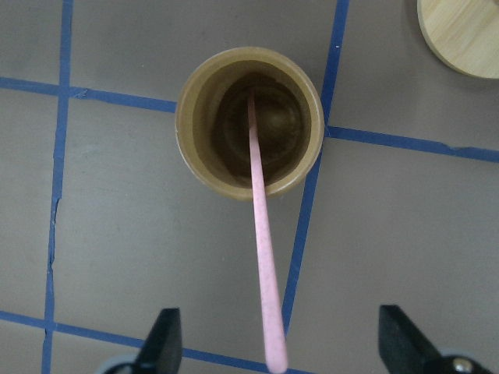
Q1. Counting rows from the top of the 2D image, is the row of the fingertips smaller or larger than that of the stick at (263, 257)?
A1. Larger.

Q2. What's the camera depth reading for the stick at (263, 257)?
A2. 0.164 m.

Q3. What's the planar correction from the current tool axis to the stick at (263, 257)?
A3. 0.006 m to the left / 0.025 m up.

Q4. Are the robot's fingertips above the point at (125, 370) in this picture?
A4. Yes.

